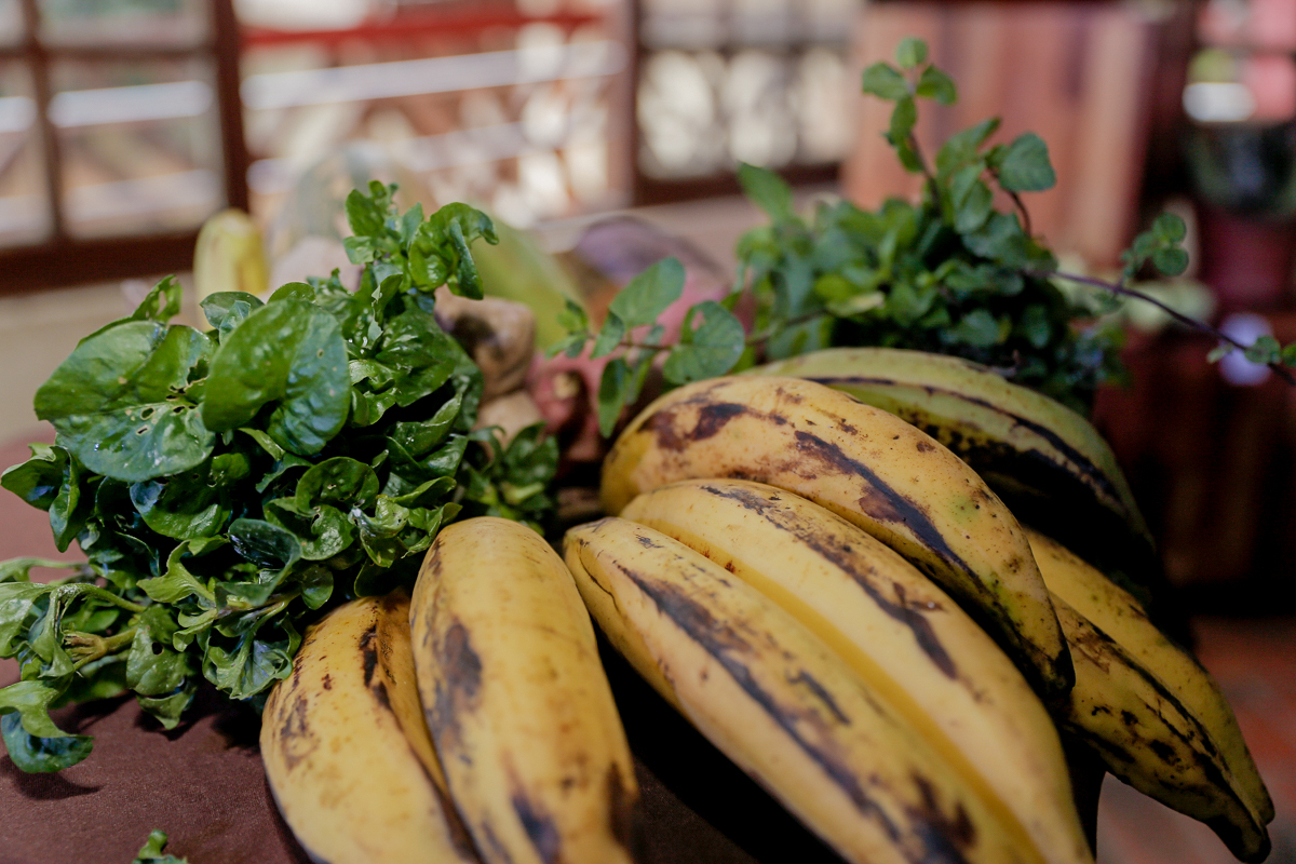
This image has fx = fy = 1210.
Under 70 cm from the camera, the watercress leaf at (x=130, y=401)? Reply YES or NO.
YES.
